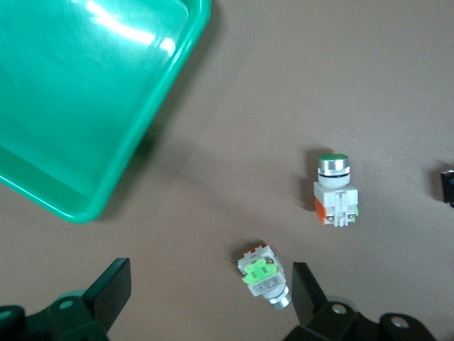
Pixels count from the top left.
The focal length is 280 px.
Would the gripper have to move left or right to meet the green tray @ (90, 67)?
left
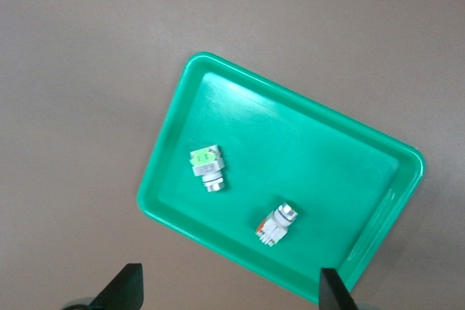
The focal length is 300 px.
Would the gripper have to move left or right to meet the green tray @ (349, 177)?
right
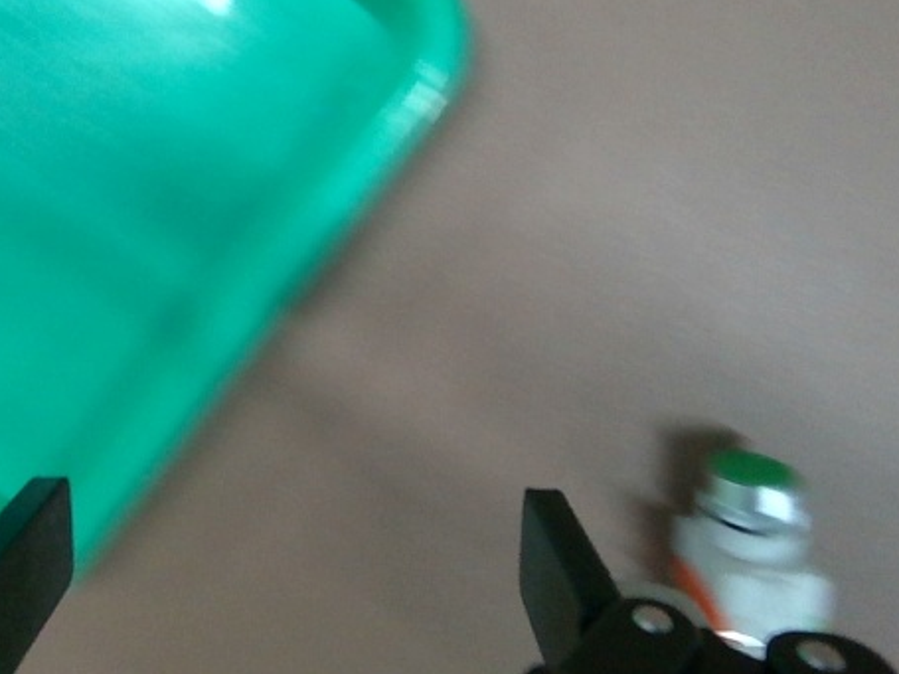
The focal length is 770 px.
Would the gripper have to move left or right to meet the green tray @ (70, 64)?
left
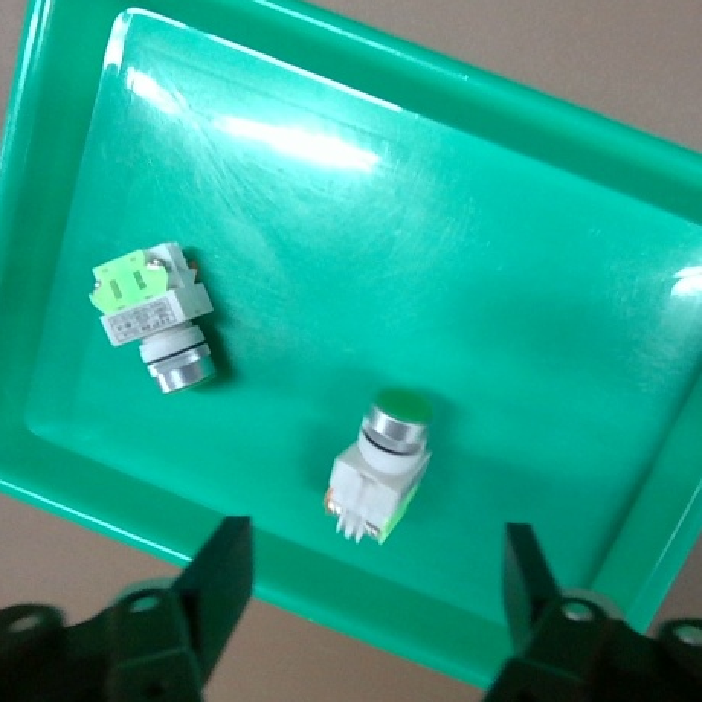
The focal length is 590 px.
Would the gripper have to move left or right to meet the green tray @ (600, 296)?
right
